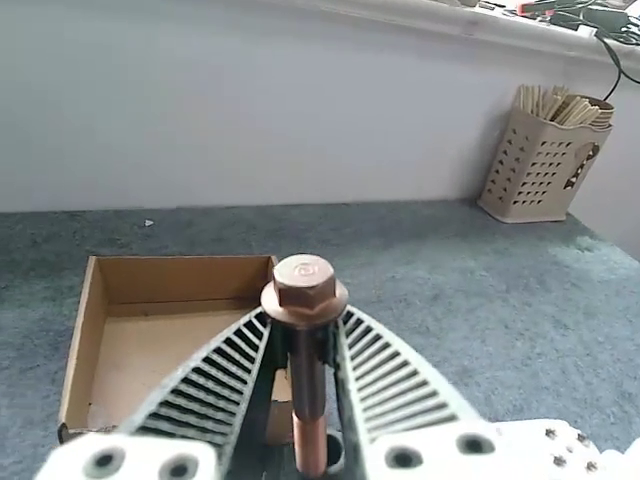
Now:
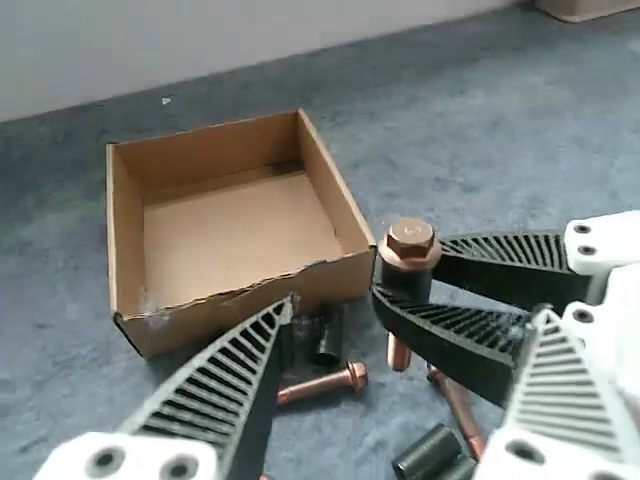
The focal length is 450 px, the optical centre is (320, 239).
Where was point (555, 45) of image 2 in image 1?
[490, 239]
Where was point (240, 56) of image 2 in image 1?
[225, 196]
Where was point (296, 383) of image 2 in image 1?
out of view
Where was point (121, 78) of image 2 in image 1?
[113, 194]
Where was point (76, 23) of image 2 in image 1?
[88, 143]
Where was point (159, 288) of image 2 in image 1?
[103, 405]
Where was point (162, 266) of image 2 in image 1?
[111, 382]
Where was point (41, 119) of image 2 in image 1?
[26, 216]
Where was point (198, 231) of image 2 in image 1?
[154, 352]
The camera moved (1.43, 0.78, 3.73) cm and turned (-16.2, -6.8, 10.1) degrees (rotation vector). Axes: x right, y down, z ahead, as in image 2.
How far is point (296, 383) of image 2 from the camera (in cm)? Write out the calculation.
In image 1: out of view, so can't triangulate
Depth ≈ 26.6 cm
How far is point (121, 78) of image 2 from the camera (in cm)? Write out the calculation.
In image 1: (113, 194)
Lens distortion: small
With the camera's turn undone = (113, 194) rotated by (16.2, 6.8, -10.1) degrees = (149, 98)
Parallax in x = 149 − 121 = 28 px
Pixels from centre = 149 − 320 = -171 px
Depth = (focal length × move right − pixels from centre × move ahead) ÷ parallax = (450 × 1.43 − (-171) × 3.73) ÷ 28 = (643.5 − (-637.83)) ÷ 28 = 1281.33 ÷ 28 = 45.8 cm
